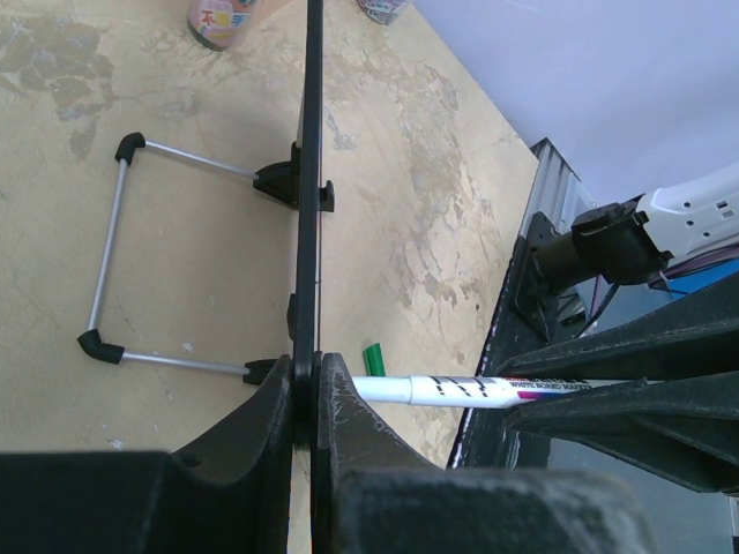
- What distance is the spot at pixel (253, 219) from the camera at?
- Approximately 38.3 centimetres
- Depth reading at the spot at pixel (407, 438)?
- Approximately 40.3 centimetres
- Tell me how far into the scene the spot at pixel (522, 277) sits, measured from the camera.
- Approximately 60.2 centimetres
- Estimate the camera's range to the spot at pixel (132, 404).
- Approximately 27.5 centimetres
